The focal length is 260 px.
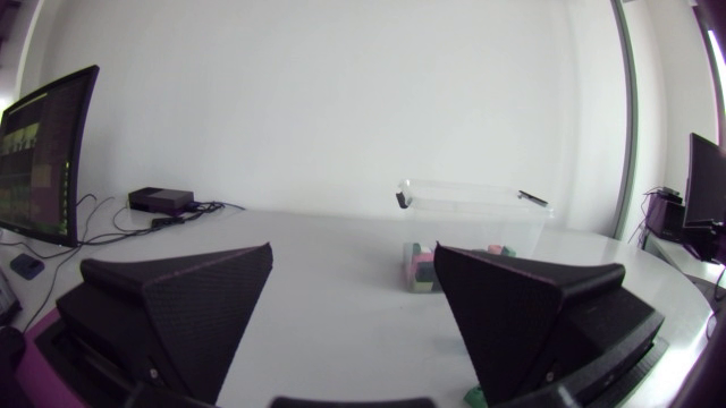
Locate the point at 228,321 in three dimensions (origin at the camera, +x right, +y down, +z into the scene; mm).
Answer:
(-41, 45, 69)

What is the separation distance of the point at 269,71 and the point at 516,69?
866 millimetres

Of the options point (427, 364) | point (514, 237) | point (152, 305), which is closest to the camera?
point (152, 305)

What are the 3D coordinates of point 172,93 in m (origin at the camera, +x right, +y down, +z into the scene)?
(-0.661, -0.337, 0.737)

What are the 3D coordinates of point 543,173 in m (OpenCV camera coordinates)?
(0.753, -0.043, 0.808)

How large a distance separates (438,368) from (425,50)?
0.83m

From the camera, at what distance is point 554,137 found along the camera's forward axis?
0.78 m

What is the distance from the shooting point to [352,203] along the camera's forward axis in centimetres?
82.2

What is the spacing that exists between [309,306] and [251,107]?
2.109 ft

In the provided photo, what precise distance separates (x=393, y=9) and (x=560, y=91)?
2.440ft

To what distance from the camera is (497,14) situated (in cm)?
68.6

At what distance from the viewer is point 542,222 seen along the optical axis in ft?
1.18

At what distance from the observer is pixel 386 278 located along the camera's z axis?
46.9 cm

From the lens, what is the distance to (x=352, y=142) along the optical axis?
78.4cm

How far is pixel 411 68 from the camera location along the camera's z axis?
73.8cm

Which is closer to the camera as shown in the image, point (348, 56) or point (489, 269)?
point (489, 269)

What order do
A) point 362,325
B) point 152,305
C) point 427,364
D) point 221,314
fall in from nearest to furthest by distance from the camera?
point 152,305
point 221,314
point 427,364
point 362,325

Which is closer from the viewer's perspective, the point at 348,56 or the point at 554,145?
the point at 348,56

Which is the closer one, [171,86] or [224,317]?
[224,317]

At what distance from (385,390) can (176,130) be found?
97.1 centimetres

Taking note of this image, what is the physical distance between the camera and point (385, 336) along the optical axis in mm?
313

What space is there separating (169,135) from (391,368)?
98.0cm

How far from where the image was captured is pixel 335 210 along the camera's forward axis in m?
0.83
